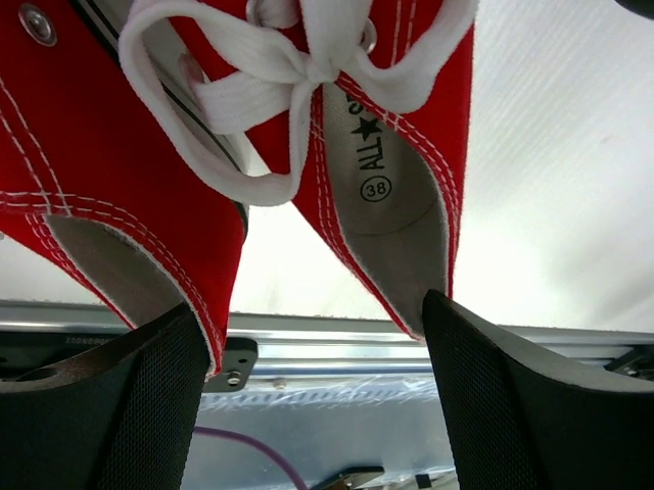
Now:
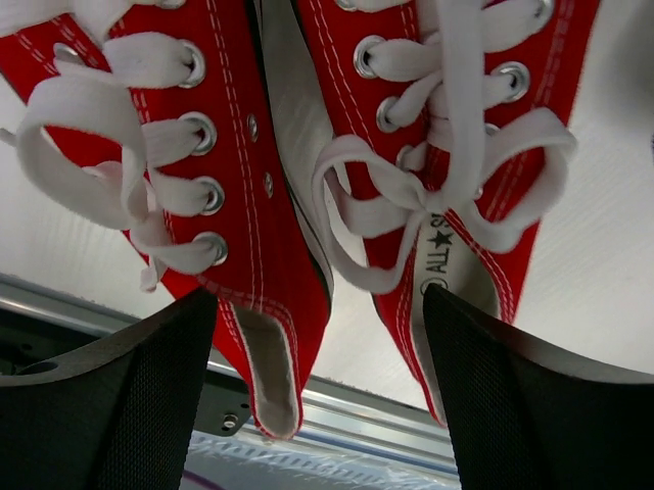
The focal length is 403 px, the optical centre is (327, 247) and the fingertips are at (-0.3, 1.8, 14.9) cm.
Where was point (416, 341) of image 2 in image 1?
[356, 252]
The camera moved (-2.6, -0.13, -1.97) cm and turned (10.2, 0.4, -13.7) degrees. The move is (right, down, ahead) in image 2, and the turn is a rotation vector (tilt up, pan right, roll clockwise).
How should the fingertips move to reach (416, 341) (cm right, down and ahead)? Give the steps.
Same point in image 1: (356, 252)
Lens distortion: small
Corrected for the turn = (356, 252) rotated by (-10.2, -0.4, 13.7) degrees = (343, 331)
Disparity in x = 343 - 416 = -73 px
Pixels from centre = 343 - 327 = 16 px
Depth = (focal length × move right - pixels from centre × move ahead) / disparity = (403 × (-2.6) - 16 × (-1.97)) / (-73) = (-1047.8 - (-31.52)) / (-73) = -1016.28 / (-73) = 13.9 cm
Right of the camera = (x - centre x) × depth / focal length = (416 - 327) × 13.9 / 403 = 3.1 cm
Down from the camera = (y - centre y) × depth / focal length = (341 - 247) × 13.9 / 403 = 3.2 cm
From the fingertips = (right, down, depth) - fingertips = (3.1, 3.2, 13.9) - (-0.3, 1.8, 14.9) = (3.4, 1.4, -1.0) cm
Would the fingertips close on that exact spot? maybe
